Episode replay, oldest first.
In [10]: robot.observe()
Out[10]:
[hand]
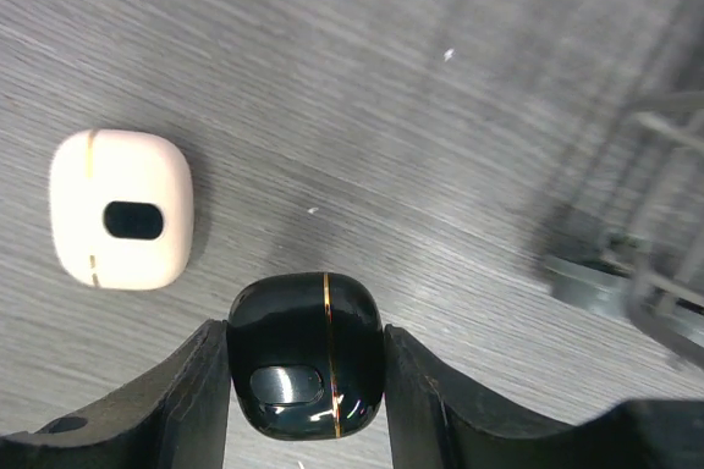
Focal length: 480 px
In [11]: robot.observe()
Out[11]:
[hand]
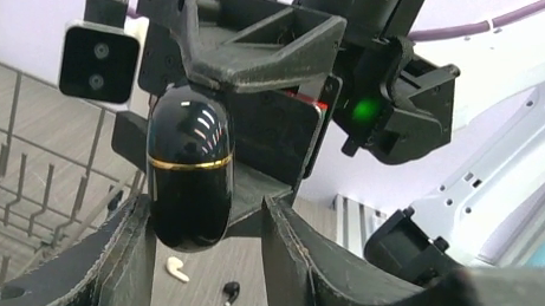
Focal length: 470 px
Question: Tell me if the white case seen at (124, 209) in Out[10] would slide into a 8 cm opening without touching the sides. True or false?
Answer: True

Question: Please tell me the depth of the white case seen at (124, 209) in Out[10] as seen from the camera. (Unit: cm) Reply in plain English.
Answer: It's roughly 15.0 cm from the lens.

